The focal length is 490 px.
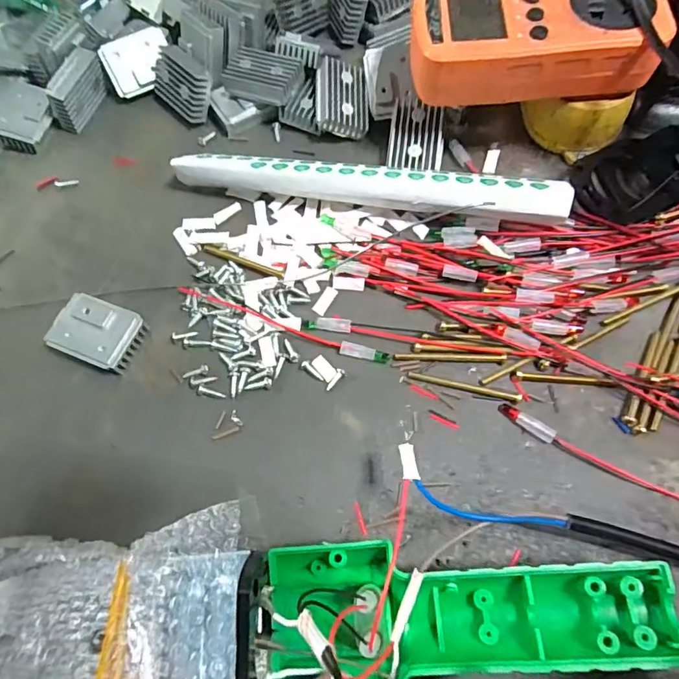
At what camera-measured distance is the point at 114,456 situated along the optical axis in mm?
244

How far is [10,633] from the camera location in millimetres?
197

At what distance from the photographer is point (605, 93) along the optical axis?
268 millimetres

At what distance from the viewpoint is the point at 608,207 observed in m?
0.279

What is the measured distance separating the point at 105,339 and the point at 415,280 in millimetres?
169

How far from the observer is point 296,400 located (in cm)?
25.1

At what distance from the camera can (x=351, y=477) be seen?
235 mm

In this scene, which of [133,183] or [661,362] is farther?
[133,183]

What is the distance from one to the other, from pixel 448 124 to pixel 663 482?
0.245m

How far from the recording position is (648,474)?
22.6 centimetres

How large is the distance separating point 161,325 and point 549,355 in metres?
0.210

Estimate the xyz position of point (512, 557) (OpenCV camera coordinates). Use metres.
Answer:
(0.077, 0.097, 0.217)

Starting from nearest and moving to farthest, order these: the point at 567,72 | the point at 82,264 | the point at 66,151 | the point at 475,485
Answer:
the point at 475,485
the point at 567,72
the point at 82,264
the point at 66,151

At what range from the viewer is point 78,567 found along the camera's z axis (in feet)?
0.665

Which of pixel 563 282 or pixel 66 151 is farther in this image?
pixel 66 151

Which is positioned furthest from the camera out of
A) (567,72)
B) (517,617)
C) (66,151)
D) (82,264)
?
(66,151)

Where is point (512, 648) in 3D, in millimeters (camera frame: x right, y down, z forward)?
(65, 116, 183)

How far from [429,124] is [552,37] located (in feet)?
0.252

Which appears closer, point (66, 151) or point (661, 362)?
point (661, 362)

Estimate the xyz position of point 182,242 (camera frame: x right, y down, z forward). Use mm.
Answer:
(-94, -58, 290)

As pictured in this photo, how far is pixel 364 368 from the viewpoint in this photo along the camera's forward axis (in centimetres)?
25.5

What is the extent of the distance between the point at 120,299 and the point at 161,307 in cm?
2.7

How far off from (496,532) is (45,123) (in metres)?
0.373
